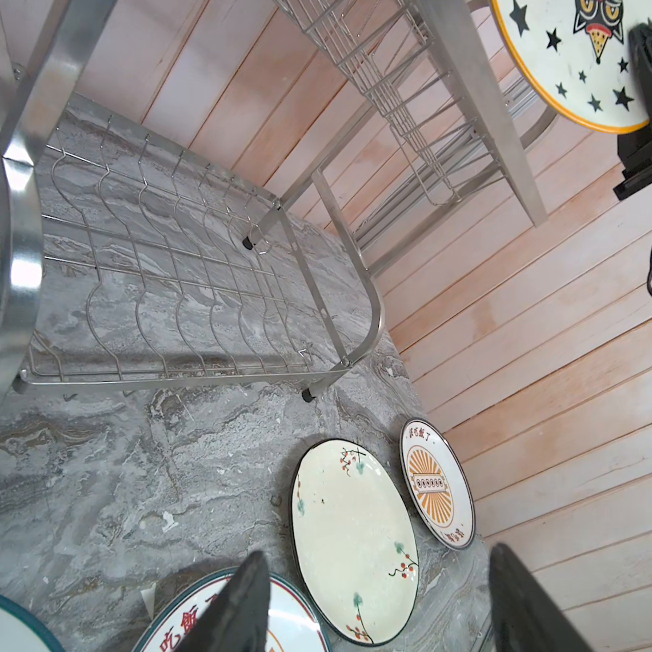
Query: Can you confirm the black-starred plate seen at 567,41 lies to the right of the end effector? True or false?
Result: true
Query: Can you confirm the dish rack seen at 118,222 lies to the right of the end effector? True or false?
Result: false
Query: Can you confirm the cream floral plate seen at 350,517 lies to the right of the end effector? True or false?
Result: false
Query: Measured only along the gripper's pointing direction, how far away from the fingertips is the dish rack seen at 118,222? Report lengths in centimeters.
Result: It's 33.6 cm.
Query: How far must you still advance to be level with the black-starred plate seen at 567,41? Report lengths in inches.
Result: Still 9.4 in.
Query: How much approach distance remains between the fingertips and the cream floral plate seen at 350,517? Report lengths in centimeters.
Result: Approx. 24.4 cm.
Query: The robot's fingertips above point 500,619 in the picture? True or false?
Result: True.
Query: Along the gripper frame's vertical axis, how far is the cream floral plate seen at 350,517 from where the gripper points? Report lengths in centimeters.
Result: You'd move 27.1 cm down.
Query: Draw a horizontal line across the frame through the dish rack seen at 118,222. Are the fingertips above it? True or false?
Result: False.
